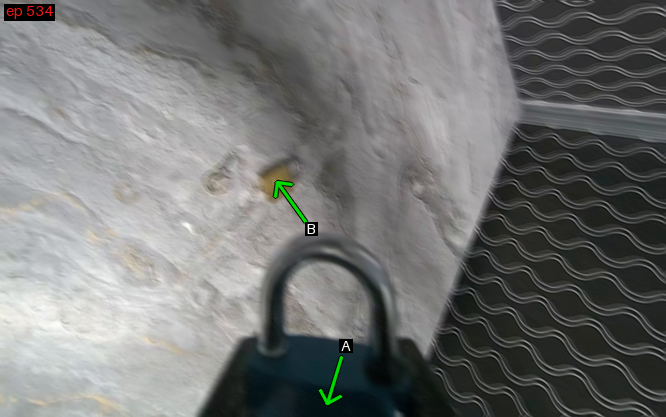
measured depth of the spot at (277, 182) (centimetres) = 29
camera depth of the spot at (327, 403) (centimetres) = 8
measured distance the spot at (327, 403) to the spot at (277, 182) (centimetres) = 23
